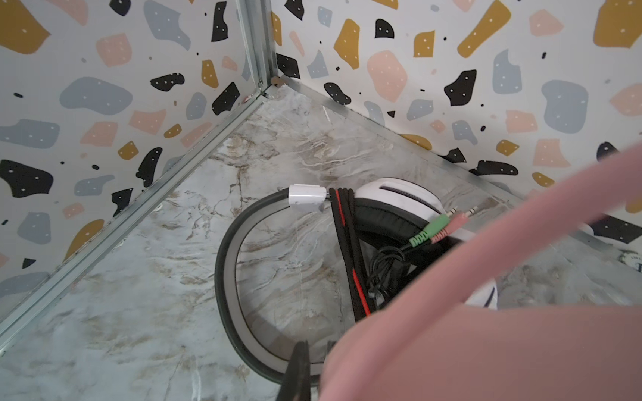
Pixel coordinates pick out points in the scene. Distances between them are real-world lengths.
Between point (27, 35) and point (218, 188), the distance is 18.5 centimetres.
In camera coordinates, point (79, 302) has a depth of 24.3 centimetres.
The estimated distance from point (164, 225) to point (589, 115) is 45.8 centimetres.
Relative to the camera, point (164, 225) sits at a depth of 28.5 centimetres.
